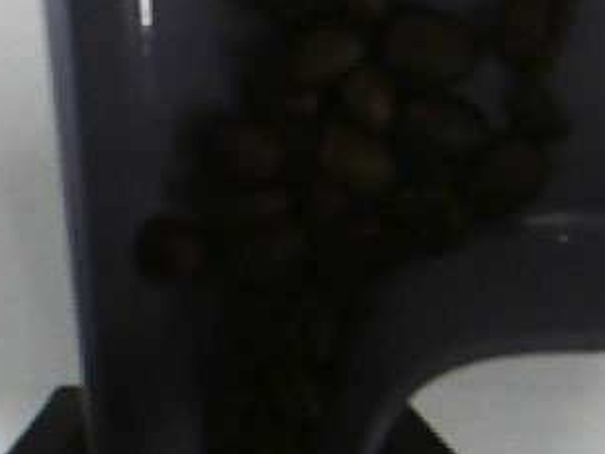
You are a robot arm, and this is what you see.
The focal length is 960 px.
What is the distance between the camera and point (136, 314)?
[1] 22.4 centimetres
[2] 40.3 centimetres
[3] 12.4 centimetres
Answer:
[3] 12.4 centimetres
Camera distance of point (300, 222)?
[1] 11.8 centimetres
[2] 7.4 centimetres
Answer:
[1] 11.8 centimetres
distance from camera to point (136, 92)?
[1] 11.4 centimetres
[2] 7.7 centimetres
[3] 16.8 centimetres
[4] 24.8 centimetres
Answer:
[1] 11.4 centimetres
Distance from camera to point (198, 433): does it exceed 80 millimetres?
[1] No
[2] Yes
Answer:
[2] Yes
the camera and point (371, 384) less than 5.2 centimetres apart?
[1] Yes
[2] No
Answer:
[2] No
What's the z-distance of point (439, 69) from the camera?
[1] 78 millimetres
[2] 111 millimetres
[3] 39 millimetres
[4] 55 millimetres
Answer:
[2] 111 millimetres
